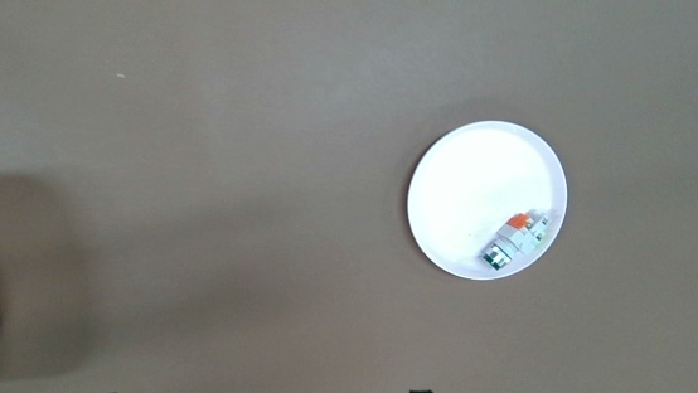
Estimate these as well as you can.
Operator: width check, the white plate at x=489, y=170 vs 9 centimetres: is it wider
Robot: yes
